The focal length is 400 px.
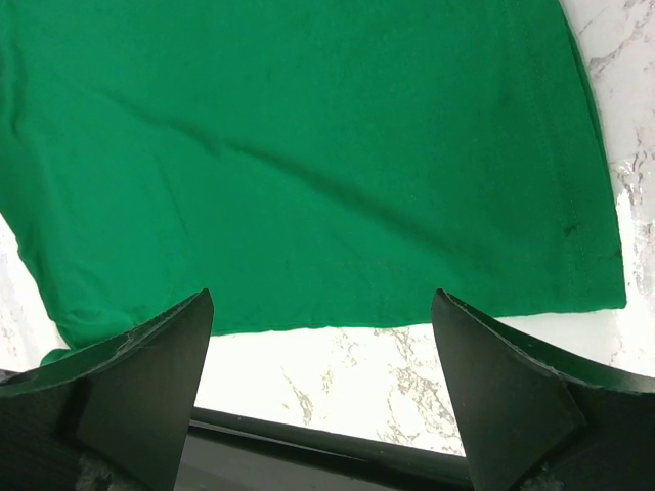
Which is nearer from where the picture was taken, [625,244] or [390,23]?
[625,244]

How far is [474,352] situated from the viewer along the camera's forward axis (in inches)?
4.26

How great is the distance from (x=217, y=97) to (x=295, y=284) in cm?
14.9

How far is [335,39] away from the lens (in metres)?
0.236

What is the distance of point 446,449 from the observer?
0.845 ft

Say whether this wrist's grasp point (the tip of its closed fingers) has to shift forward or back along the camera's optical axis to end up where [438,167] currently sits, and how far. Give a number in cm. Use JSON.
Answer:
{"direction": "forward", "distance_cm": 7.3}

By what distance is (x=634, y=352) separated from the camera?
193 millimetres

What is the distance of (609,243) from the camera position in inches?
7.38

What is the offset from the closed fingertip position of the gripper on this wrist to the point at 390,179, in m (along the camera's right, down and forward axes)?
(0.040, -0.060, 0.089)

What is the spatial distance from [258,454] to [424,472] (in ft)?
0.511

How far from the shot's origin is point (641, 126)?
0.173m

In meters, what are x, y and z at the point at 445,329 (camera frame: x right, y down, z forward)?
(0.040, 0.028, 0.134)

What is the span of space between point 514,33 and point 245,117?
175 millimetres

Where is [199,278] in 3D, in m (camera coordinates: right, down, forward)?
(-0.110, 0.028, 0.346)

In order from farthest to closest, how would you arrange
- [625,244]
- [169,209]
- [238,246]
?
[169,209]
[238,246]
[625,244]

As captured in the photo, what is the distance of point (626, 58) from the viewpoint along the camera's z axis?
0.561 ft

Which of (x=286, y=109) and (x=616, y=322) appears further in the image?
(x=286, y=109)

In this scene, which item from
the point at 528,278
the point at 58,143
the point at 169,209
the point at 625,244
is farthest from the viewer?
the point at 58,143

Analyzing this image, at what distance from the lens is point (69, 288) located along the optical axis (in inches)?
18.44

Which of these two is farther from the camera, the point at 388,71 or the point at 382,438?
the point at 382,438

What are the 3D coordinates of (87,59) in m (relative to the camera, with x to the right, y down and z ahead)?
(-0.217, -0.170, 0.360)

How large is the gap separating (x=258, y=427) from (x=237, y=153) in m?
0.234

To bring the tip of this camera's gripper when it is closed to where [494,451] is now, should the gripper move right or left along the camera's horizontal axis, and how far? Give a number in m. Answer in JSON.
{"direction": "right", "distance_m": 0.043}

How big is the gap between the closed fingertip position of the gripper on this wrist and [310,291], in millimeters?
138

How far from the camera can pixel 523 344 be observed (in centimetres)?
9.4

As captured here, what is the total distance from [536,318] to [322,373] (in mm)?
154

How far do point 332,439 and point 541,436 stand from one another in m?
0.263
